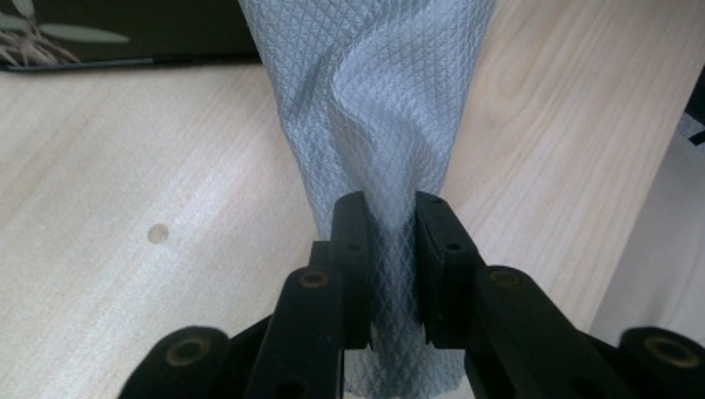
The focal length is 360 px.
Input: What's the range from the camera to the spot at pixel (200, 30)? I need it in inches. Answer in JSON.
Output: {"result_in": 4.3}
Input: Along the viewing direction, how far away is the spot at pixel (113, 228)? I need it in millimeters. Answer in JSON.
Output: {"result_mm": 115}
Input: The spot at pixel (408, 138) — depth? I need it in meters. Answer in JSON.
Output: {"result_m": 0.088}
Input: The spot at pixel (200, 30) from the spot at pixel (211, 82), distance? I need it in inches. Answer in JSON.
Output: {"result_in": 0.8}
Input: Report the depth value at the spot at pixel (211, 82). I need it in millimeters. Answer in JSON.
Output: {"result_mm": 126}
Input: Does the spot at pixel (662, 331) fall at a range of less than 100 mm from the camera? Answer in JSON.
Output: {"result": true}
